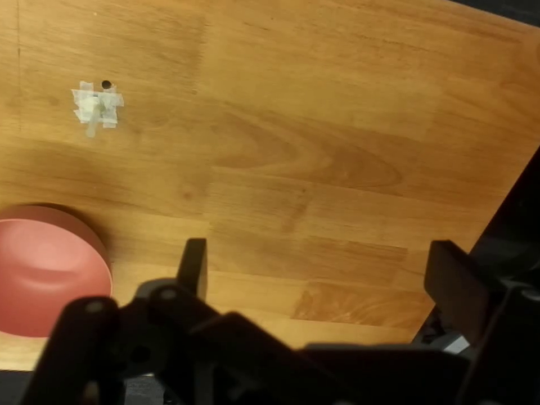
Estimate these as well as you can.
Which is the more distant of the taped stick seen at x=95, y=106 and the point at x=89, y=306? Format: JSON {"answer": "taped stick seen at x=95, y=106"}
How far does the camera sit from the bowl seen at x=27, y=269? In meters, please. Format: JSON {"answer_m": 0.49}
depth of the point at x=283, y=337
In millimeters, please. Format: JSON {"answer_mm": 644}
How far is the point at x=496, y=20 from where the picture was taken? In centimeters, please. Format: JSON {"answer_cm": 44}
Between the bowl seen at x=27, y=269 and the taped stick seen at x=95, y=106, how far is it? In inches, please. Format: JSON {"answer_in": 9}
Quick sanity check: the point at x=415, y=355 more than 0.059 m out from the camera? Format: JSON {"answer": true}
